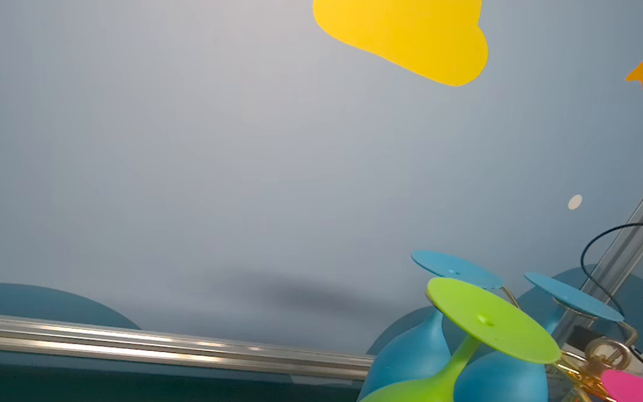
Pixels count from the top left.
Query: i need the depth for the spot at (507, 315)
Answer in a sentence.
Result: That's 25.3 cm.
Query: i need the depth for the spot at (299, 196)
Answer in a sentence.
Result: That's 54.3 cm.
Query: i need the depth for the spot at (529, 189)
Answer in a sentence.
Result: That's 69.0 cm.
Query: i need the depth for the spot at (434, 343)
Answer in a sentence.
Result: That's 35.8 cm.
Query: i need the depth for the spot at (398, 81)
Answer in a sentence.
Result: That's 54.1 cm.
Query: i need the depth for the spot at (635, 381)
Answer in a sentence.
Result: That's 23.9 cm.
